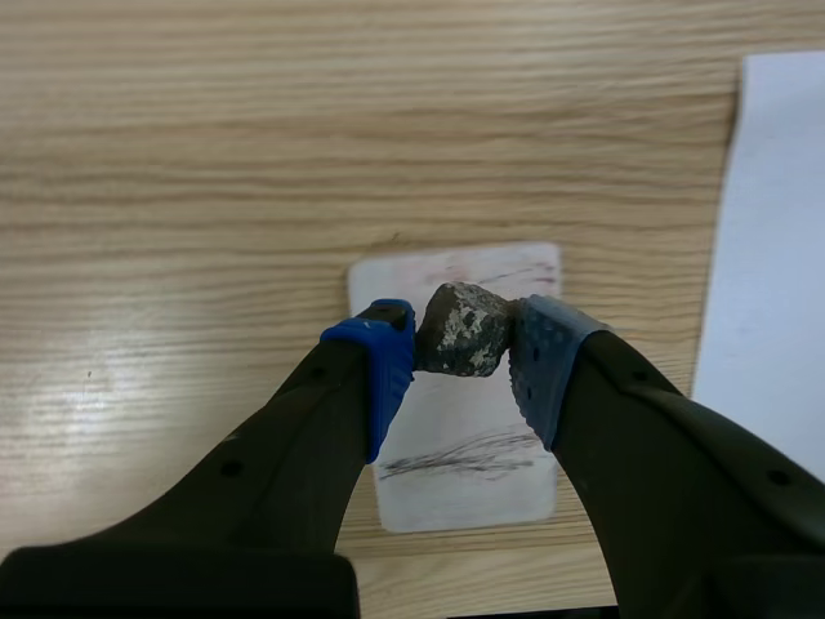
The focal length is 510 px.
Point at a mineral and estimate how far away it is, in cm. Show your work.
Pixel: (464, 330)
Opposite edges: (454, 374), (473, 286)
Span in pixels = √((473 − 454)² + (374 − 286)²) = 90 px
True span ≈ 2.3 cm
Depth = focal length × true span ÷ span in pixels = 510 × 2.3 ÷ 90 = 13.0 cm
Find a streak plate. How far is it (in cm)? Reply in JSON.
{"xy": [454, 495], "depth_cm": 17.2}
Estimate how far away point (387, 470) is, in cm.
16.6
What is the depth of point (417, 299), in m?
0.14
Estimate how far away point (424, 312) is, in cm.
14.4
